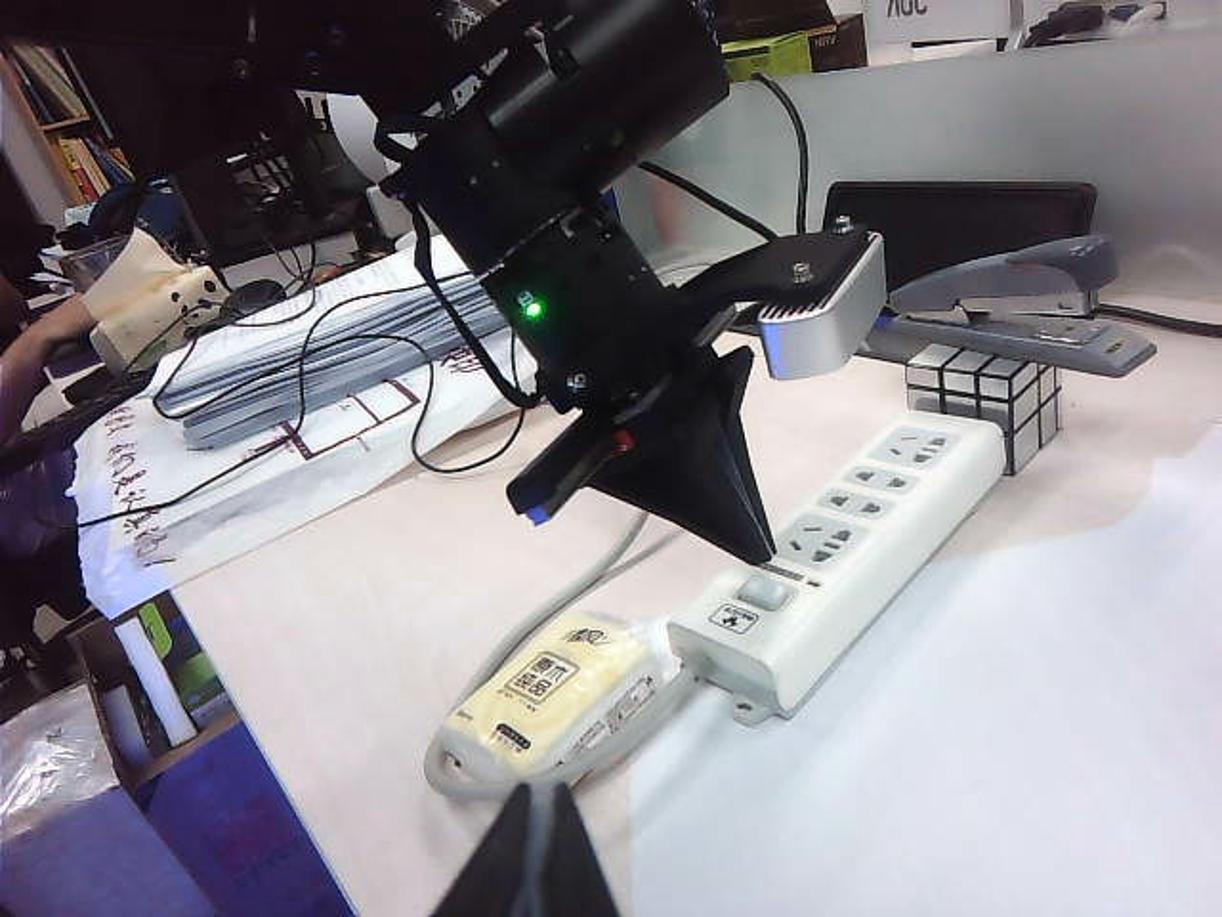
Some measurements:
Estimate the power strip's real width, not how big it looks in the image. around 5.8 cm
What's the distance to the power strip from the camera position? around 34.1 cm
